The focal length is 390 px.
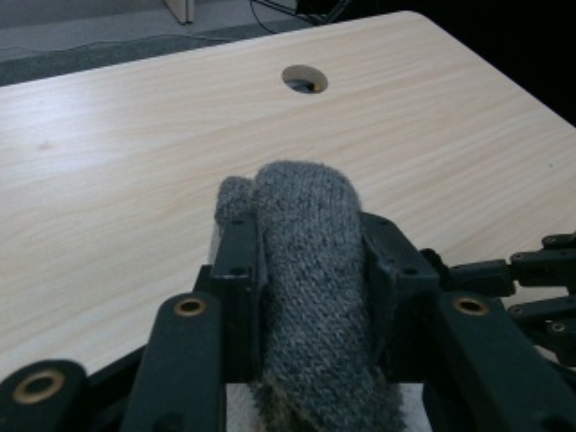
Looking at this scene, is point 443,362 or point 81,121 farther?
point 81,121

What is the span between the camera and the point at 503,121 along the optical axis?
427mm

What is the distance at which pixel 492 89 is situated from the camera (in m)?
0.461

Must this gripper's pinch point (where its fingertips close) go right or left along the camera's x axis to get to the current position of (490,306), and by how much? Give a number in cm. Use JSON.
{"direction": "right", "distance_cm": 2.8}

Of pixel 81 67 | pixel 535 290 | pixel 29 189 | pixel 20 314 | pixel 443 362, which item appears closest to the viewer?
pixel 443 362

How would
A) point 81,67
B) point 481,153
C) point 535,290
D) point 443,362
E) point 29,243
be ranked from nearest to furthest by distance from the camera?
point 443,362
point 29,243
point 535,290
point 481,153
point 81,67

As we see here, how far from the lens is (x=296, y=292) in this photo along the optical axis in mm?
83

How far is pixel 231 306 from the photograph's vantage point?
0.073 metres

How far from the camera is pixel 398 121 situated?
395 millimetres

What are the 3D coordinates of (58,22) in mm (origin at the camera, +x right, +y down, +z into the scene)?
(-816, -688, 1355)

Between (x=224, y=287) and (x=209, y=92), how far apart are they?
32.8 cm

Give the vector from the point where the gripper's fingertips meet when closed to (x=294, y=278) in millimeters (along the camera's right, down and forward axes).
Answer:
(-5, 6, -29)

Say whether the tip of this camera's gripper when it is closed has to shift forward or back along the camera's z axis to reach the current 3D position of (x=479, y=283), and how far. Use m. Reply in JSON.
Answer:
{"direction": "forward", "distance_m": 0.132}

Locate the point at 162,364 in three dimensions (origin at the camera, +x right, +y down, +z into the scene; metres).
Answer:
(-0.018, 0.021, 0.055)

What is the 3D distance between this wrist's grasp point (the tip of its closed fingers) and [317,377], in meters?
0.045

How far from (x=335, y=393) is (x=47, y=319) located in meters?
0.212

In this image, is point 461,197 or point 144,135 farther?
point 461,197

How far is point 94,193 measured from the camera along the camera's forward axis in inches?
10.99

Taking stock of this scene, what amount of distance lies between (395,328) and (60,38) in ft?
5.246

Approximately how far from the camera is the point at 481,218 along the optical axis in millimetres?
339

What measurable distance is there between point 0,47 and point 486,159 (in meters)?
1.494

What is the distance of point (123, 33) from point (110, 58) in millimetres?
156

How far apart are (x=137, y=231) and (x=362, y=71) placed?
30.4 cm

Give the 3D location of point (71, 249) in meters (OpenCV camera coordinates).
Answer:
(-0.142, 0.022, 0.251)

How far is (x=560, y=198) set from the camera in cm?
37.3

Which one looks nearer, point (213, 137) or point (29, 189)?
point (29, 189)

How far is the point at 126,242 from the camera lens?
262 mm
